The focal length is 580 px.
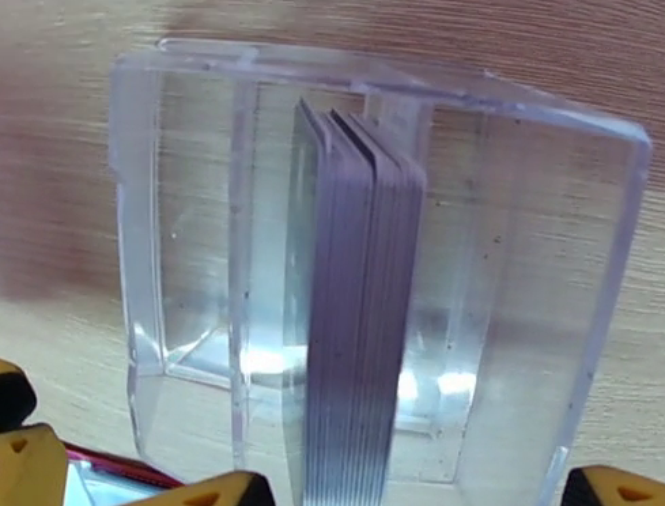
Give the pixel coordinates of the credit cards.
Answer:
(358, 332)

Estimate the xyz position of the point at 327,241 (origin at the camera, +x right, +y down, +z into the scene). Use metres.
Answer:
(-0.001, -0.002, 0.082)

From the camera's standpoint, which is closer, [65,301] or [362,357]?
[362,357]

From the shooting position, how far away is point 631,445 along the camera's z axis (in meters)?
0.15

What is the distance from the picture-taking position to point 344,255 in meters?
0.08

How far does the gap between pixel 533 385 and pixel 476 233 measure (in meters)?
0.05

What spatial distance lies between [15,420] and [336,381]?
13.5 cm

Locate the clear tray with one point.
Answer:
(589, 237)

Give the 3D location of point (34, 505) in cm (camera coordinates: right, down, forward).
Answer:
(-8.2, 6.7, 12.4)

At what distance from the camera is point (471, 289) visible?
0.15 m

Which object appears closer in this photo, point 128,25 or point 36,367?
point 128,25

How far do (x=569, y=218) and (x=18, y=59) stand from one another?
18.1 centimetres

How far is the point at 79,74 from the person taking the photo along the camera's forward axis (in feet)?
0.52

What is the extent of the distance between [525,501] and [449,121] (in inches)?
4.96

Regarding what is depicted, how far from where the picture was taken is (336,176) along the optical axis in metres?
0.08

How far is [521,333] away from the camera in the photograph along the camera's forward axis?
15.1 cm

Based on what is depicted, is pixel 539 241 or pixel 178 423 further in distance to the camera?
pixel 178 423

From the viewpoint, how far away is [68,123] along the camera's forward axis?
0.17m

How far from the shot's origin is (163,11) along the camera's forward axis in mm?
146
